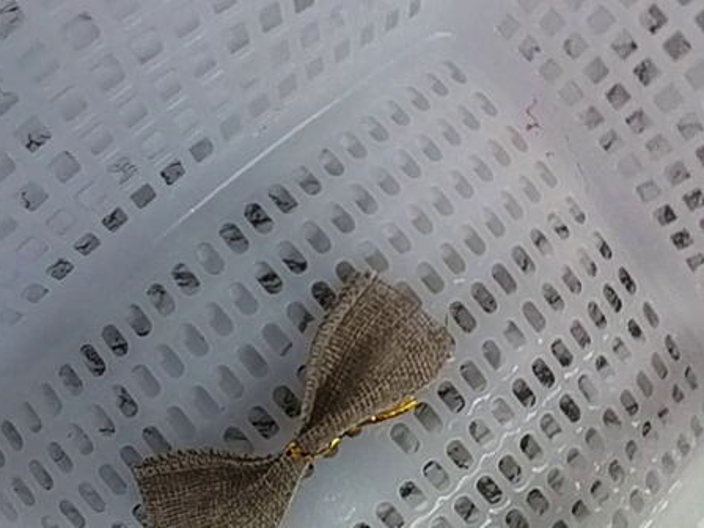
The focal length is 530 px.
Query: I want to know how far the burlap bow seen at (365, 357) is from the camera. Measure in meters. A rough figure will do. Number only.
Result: 0.15
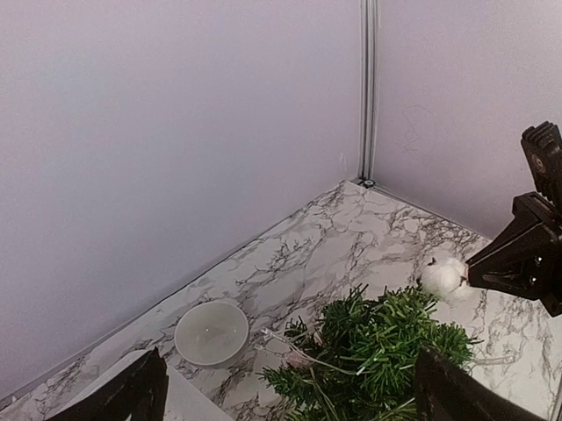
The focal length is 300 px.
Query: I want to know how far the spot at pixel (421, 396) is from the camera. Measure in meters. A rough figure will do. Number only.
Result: 0.08
